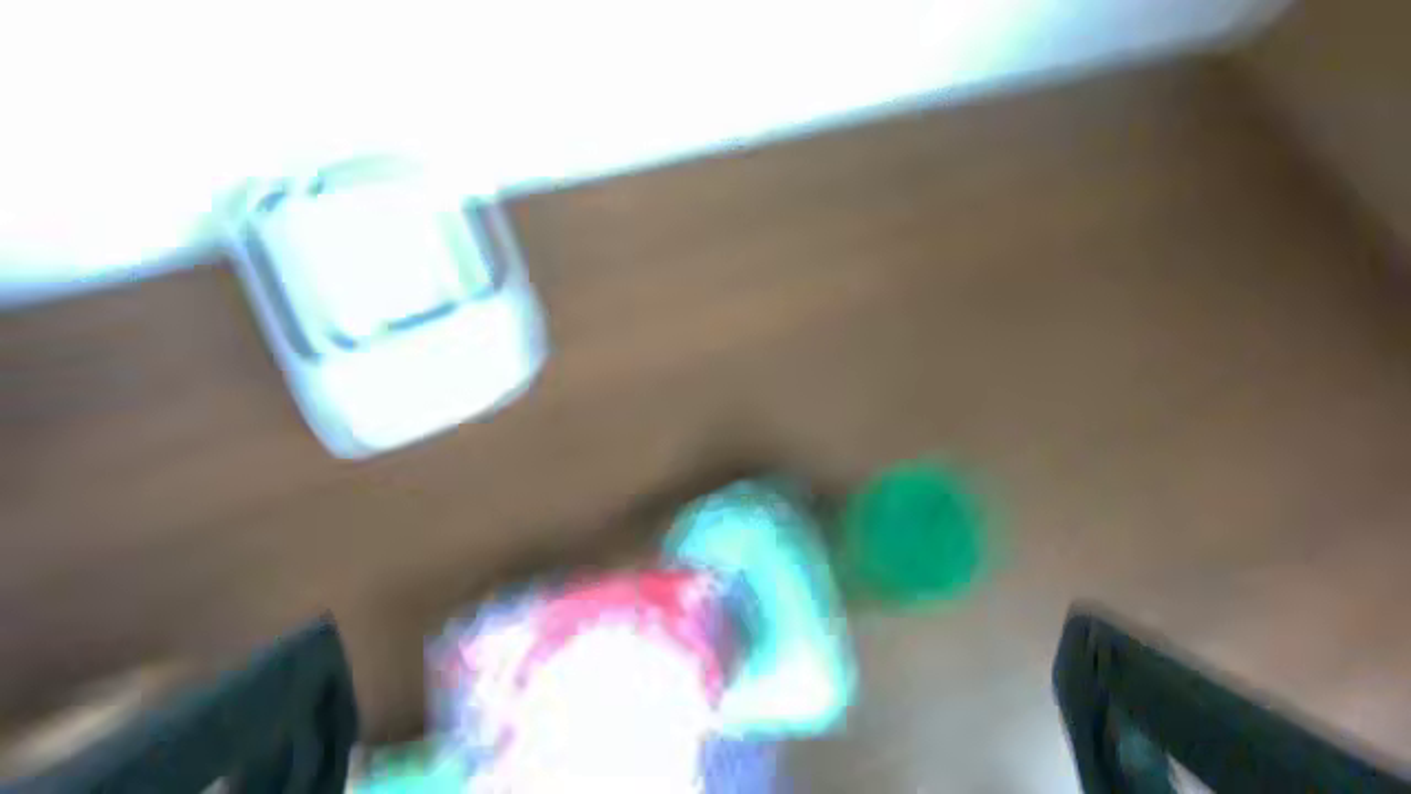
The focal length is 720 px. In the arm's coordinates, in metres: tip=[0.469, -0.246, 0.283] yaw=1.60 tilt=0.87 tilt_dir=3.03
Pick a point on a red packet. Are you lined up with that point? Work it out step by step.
Red packet: at (596, 660)
Spot straight below the gripper: (615, 685)
Error right in the image ≈ -0.009 m
Error up in the image ≈ 0.010 m
Image right, in the arm's axes = (cos(yaw), sin(yaw)) = (cos(1.60), sin(1.60)) = (-0.029, 1.000)
Image up, in the arm's axes = (-sin(yaw), cos(yaw)) = (-1.000, -0.029)
Move = error right · image right + error up · image up = -0.009 · (-0.029, 1.000) + 0.010 · (-1.000, -0.029) = (-0.010, -0.009) m
Goal = tip + move = (0.469, -0.246) + (-0.010, -0.009) = (0.459, -0.255) m
Length of the move = √((-0.010)² + (-0.009)²) = 0.013 m
Lined up (within 0.02 m)? 0.013 < 0.02, so yes
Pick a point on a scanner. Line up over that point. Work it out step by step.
Scanner: at (397, 320)
Spot straight below the gripper: (615, 685)
Error right in the image ≈ -0.114 m
Error up in the image ≈ 0.161 m
Image right, in the arm's axes = (cos(yaw), sin(yaw)) = (cos(1.60), sin(1.60)) = (-0.029, 1.000)
Image up, in the arm's axes = (-sin(yaw), cos(yaw)) = (-1.000, -0.029)
Move = error right · image right + error up · image up = -0.114 · (-0.029, 1.000) + 0.161 · (-1.000, -0.029) = (-0.158, -0.119) m
Goal = tip + move = (0.469, -0.246) + (-0.158, -0.119) = (0.311, -0.365) m
Length of the move = √((-0.158)² + (-0.119)²) = 0.198 m
Lined up before the move (within 0.02 m)? 0.198 ≥ 0.02, so no
